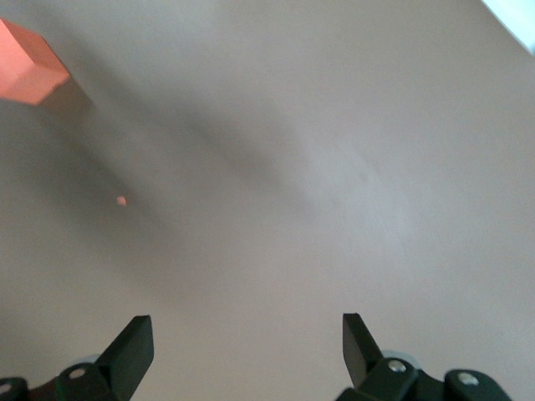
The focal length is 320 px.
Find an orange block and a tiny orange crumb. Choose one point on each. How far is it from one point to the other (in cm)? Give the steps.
Orange block: pixel (30, 59), depth ≈ 35.4 cm
Tiny orange crumb: pixel (122, 200), depth ≈ 42.8 cm
Offset across the image ≈ 17.0 cm
Depth offset = 42.8 - 35.4 = 7.4 cm
Straight-line distance = sqrt(offset across the image^2 + depth offset^2) = sqrt(17.0^2 + 7.4^2) = 18.5 cm
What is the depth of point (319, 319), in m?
0.438
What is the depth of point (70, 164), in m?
0.424
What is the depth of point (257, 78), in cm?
38.9
